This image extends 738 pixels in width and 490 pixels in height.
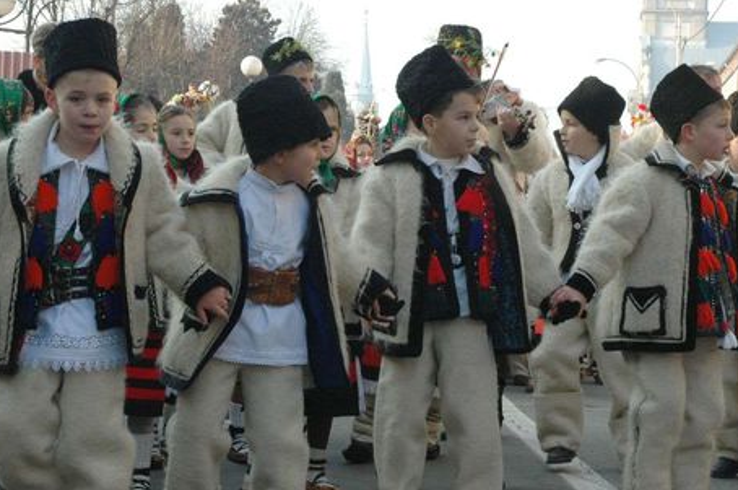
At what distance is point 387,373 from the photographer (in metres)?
6.86

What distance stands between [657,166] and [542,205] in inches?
78.9

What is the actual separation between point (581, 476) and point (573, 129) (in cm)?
187

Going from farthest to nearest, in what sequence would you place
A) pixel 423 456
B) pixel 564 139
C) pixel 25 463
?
pixel 564 139, pixel 423 456, pixel 25 463

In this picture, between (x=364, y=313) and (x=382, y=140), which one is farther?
(x=382, y=140)

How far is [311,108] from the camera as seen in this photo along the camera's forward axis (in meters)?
6.39

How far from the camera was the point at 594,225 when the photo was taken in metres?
7.03

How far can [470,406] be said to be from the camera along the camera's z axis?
670 cm

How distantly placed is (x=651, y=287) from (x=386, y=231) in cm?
118

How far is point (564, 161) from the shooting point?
8.98 m

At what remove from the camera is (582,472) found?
8591 millimetres

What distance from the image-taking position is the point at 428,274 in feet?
22.2

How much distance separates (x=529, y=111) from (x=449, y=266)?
2629 millimetres

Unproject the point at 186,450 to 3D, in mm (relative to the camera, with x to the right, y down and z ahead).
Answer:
(-699, 783, 6137)

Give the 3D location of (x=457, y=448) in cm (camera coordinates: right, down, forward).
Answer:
(37, 85, 674)

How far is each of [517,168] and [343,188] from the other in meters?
1.20

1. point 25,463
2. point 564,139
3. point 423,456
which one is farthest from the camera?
point 564,139

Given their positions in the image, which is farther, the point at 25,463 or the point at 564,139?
the point at 564,139

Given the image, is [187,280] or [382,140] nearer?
[187,280]

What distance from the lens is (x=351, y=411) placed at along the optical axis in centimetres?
637

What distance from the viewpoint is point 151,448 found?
327 inches

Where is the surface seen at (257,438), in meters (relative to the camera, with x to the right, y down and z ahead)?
(-0.43, 0.75, 6.22)

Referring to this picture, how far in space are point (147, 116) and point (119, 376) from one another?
3810 mm
